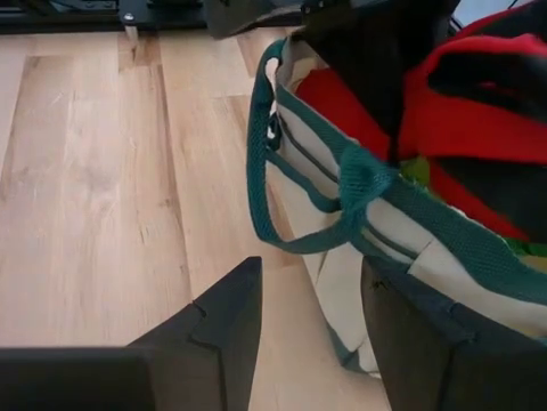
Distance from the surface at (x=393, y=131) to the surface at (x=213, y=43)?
~33.9 cm
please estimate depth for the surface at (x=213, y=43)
44.4 cm from the camera.
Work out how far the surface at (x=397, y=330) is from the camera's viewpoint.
8.0 cm.
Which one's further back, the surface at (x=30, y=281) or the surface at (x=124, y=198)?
The surface at (x=124, y=198) sits farther back.
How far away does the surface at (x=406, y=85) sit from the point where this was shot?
It's 17.6 cm away.
